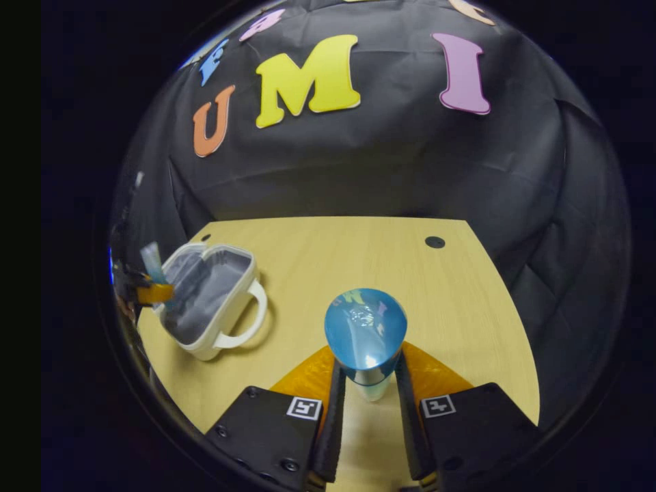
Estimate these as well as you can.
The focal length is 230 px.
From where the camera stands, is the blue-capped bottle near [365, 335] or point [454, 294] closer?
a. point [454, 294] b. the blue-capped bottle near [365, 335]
b
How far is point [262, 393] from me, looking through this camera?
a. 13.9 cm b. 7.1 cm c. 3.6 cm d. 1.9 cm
b
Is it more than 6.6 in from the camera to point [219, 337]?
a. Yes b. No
a
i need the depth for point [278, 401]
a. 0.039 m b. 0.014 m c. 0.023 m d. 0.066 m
d
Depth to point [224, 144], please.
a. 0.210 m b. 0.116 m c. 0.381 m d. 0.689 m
d
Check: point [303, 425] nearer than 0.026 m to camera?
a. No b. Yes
a
